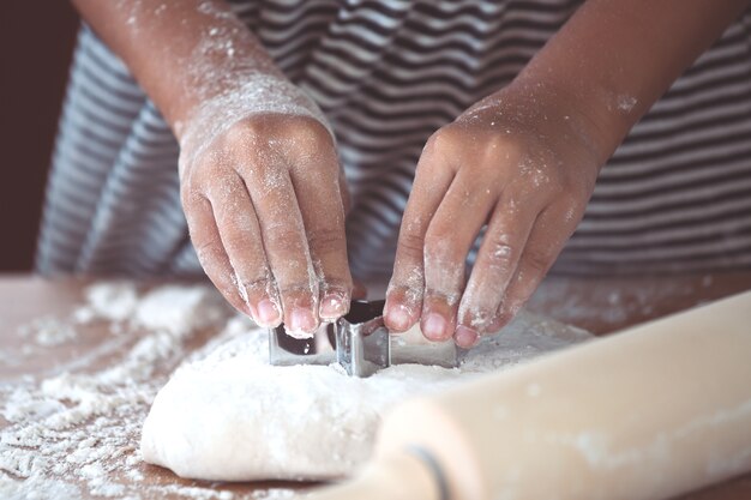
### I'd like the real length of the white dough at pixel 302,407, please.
roughly 6.7 inches

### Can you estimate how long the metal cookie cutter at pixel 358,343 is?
roughly 2.9 inches

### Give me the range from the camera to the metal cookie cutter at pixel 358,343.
roughly 23.2 inches

